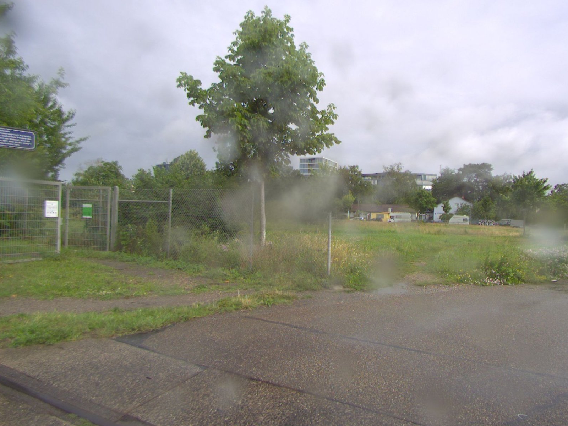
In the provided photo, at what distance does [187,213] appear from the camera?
11.4m

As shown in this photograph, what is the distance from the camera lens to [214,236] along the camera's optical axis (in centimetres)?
1035

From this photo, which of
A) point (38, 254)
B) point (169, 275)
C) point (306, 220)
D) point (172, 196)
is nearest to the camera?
point (306, 220)

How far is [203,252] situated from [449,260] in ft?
23.2

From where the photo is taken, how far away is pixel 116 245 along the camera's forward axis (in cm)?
1113

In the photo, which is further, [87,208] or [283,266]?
[87,208]

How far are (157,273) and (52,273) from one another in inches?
79.7

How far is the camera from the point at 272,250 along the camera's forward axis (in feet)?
28.3

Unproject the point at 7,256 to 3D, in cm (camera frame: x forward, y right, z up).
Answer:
(930, -710, -108)

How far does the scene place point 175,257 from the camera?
31.7 ft

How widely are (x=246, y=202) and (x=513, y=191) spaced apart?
28.4m

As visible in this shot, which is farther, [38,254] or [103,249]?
[103,249]

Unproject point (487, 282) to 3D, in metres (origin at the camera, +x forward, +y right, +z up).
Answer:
(8.06, 4.83, -1.59)

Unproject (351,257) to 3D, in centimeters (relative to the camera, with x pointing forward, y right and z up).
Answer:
(871, 171, -108)

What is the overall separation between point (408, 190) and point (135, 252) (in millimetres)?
64263

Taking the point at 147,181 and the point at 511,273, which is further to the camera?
the point at 147,181

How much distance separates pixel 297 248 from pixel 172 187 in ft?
17.6

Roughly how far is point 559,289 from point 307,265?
805cm

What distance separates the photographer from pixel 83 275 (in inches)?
294

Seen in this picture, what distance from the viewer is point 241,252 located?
923cm

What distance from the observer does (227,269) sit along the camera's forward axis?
27.1 feet

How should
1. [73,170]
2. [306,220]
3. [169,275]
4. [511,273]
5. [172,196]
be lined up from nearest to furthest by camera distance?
[306,220]
[169,275]
[511,273]
[172,196]
[73,170]

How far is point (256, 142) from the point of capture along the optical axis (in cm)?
973
